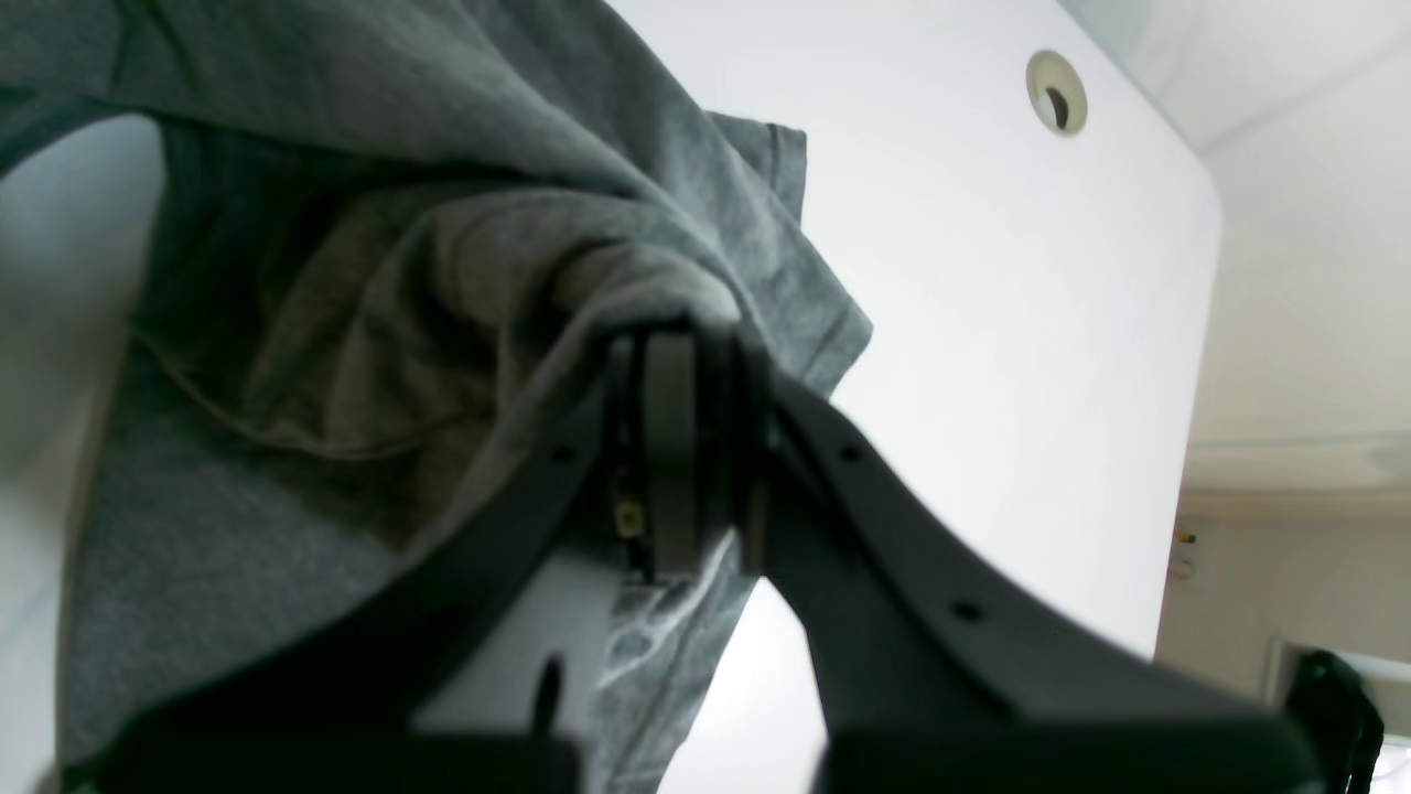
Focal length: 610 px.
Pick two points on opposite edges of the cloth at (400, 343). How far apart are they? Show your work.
Real size ~ 26.9 cm
Endpoints: (123, 373), (847, 297)
Size in pixels = sqrt((847 - 123)**2 + (373 - 297)**2) = 728 px
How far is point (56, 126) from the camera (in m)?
0.178
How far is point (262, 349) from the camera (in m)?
0.184
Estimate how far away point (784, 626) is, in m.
0.291
